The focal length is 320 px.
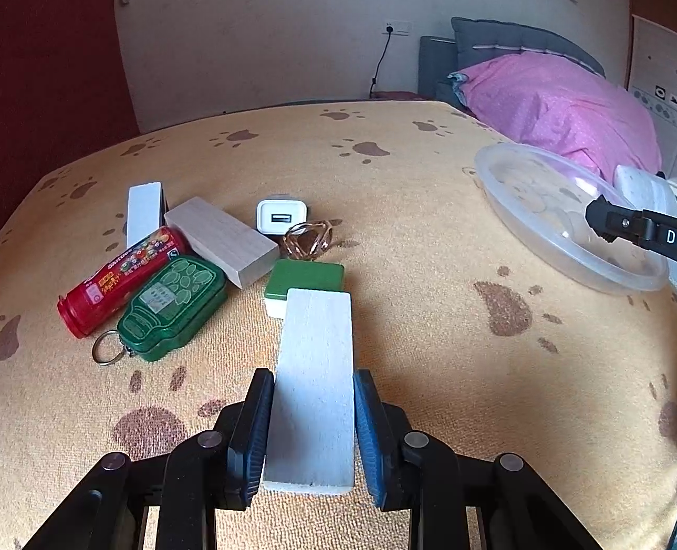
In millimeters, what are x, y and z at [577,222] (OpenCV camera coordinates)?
(247, -57, 264)

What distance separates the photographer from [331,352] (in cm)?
12.5

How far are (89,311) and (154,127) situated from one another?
62.97 inches

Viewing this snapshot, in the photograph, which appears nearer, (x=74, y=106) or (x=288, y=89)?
(x=74, y=106)

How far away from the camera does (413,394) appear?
14.2 cm

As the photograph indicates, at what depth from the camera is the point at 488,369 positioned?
0.152 m

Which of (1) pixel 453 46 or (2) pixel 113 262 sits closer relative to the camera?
(2) pixel 113 262

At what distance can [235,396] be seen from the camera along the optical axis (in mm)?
138

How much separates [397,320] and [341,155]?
214 mm

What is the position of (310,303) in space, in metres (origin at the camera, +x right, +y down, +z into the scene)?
(-0.012, 0.013, 0.145)

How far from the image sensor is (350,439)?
3.82 inches

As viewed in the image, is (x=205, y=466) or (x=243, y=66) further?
(x=243, y=66)

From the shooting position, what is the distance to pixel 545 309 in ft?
0.599

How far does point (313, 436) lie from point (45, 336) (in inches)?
7.80

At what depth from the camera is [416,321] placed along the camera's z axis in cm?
17.4

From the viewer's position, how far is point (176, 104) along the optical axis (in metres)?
1.290

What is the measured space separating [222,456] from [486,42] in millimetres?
2003

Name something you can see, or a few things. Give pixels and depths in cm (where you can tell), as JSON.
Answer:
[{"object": "green tin", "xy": [173, 305], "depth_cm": 15.2}, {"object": "gold wire trinket", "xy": [310, 239]}, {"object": "pale wooden block", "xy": [315, 384], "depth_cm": 11.3}, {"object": "white charger", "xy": [281, 216], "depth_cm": 19.1}, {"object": "white block", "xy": [144, 208], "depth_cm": 20.4}, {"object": "green tile", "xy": [304, 276], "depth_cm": 16.9}]
